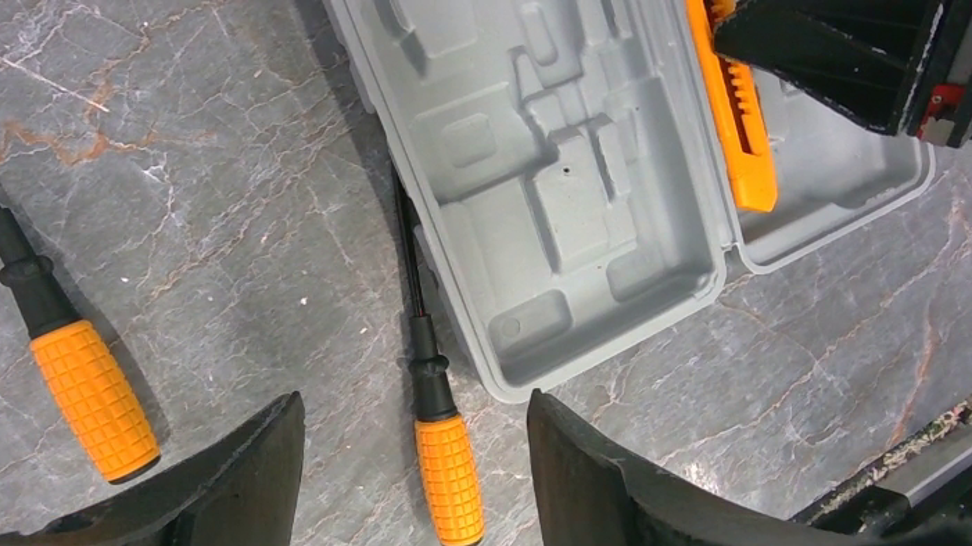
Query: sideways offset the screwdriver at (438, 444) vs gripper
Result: Just about 0.008 meters to the right.
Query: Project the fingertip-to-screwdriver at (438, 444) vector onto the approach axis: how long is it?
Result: The screwdriver at (438, 444): 0.036 meters.
